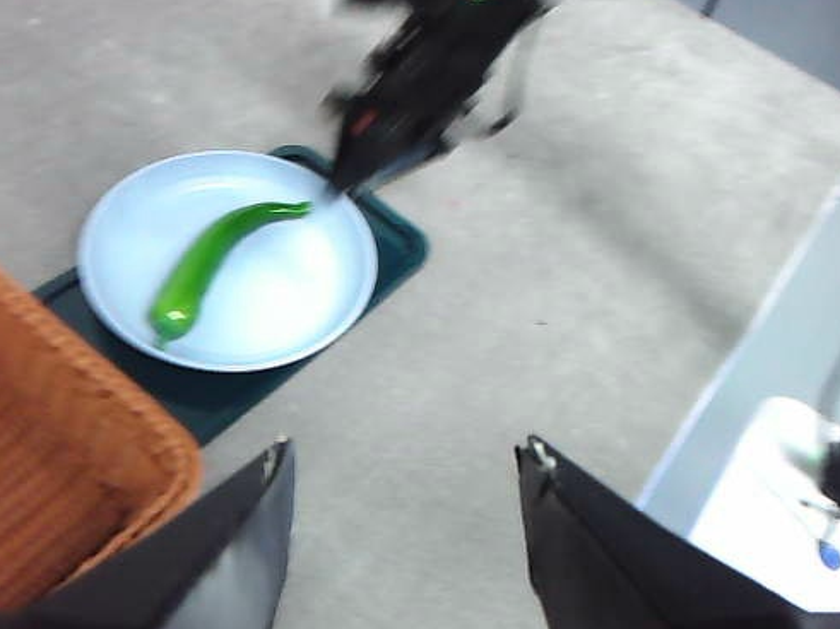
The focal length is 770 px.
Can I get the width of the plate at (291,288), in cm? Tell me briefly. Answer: The plate at (291,288) is roughly 20.8 centimetres across.
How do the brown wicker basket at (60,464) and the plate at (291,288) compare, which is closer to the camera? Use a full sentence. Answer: Looking at the brown wicker basket at (60,464) and the plate at (291,288), the camera sits closer to the brown wicker basket.
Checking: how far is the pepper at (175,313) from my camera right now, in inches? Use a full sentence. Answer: The pepper at (175,313) lies at roughly 19.9 inches from the camera.
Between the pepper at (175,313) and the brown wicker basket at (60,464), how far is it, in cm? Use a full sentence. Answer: As the crow flies, the brown wicker basket at (60,464) to the pepper at (175,313) is 11.3 centimetres.
